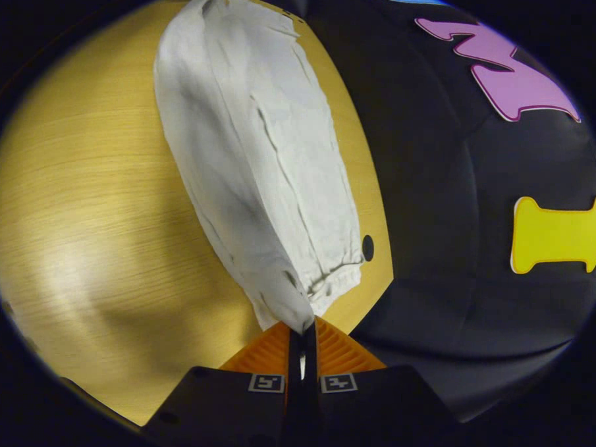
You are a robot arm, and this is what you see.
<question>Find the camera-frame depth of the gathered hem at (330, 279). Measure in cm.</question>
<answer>27.9 cm</answer>
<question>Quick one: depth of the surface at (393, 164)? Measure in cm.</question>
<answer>42.5 cm</answer>
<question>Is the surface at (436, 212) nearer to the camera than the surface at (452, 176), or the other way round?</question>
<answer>The surface at (452, 176)</answer>
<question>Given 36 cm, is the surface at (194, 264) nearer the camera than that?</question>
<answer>Yes</answer>
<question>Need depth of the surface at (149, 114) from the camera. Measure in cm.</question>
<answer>12.8 cm</answer>
